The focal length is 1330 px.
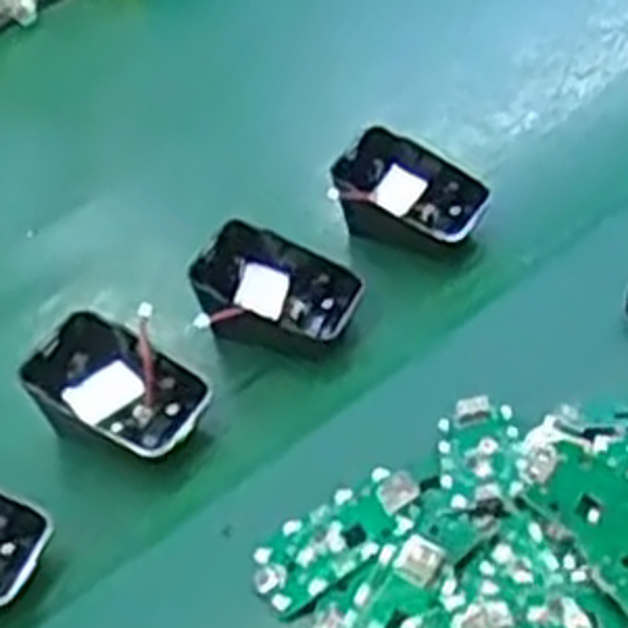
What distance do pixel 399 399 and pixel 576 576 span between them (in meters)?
0.136

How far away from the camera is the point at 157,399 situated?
55.5cm

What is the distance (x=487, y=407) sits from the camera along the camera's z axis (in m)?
0.522

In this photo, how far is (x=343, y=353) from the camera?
0.587 m

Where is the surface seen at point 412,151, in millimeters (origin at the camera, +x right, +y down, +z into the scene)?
(46, -77, 626)

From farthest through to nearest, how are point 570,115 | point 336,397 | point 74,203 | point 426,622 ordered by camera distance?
1. point 74,203
2. point 570,115
3. point 336,397
4. point 426,622

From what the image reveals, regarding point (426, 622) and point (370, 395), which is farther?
point (370, 395)

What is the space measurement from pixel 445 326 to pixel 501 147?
0.137 meters

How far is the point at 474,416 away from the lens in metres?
0.522

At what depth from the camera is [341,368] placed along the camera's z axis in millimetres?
584

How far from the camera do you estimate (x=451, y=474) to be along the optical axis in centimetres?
49.3

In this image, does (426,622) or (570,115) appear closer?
(426,622)

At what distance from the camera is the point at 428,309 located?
0.601 meters

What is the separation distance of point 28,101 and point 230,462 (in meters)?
0.357

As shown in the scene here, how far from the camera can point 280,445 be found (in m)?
0.564

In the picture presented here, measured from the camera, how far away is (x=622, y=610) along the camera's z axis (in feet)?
1.476

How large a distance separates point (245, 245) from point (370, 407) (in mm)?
93

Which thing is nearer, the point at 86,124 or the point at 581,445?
the point at 581,445

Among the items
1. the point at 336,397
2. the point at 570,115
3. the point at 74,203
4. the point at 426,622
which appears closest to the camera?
the point at 426,622

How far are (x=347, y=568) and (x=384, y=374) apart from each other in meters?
0.118

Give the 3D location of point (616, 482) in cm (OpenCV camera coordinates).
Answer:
(10.7, 6.0, 47.3)

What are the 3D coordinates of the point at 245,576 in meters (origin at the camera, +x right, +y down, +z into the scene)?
(-0.024, 0.094, 0.501)

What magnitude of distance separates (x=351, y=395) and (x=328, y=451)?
0.118 feet
